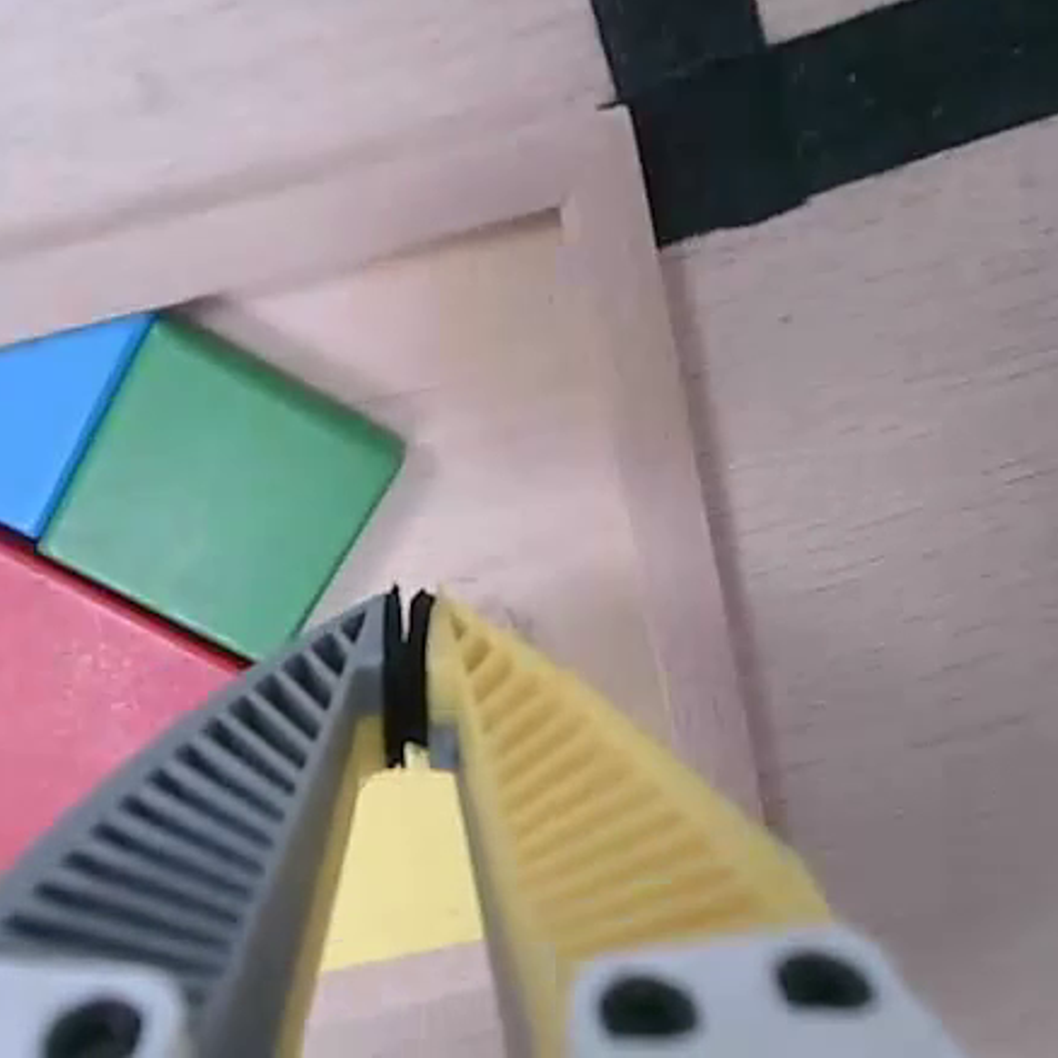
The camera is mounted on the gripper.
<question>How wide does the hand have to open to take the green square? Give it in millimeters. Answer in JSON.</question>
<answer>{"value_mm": 36}</answer>
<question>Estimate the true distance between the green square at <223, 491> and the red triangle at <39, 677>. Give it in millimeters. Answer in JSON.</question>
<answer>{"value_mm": 39}</answer>
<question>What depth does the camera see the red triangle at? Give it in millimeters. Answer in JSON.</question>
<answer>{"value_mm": 154}</answer>
